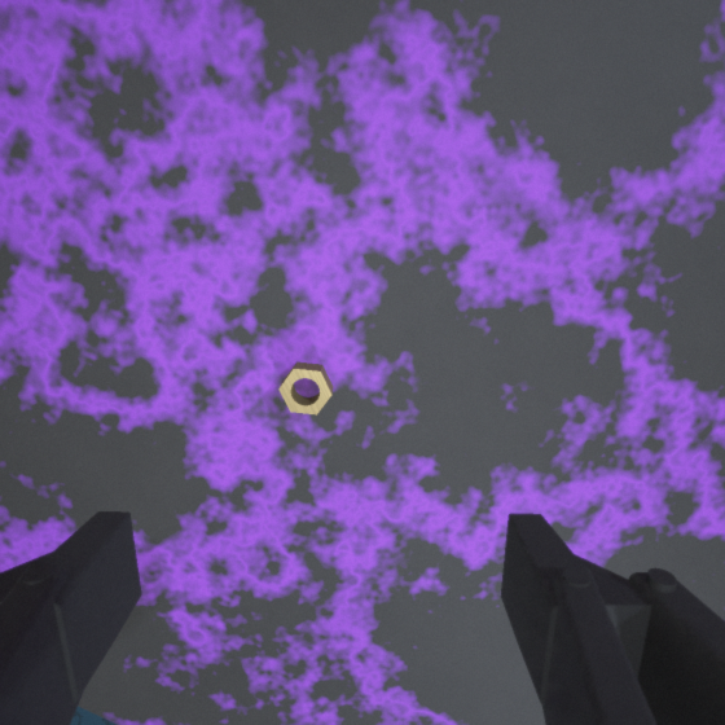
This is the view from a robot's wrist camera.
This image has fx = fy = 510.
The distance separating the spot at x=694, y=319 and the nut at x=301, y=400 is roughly 8.8 inches.
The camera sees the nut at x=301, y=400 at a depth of 11.5 inches.
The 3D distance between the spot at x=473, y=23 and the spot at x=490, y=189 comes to 3.0 inches.
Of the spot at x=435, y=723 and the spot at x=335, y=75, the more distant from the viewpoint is the spot at x=435, y=723.
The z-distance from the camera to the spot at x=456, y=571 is 13.1 inches.
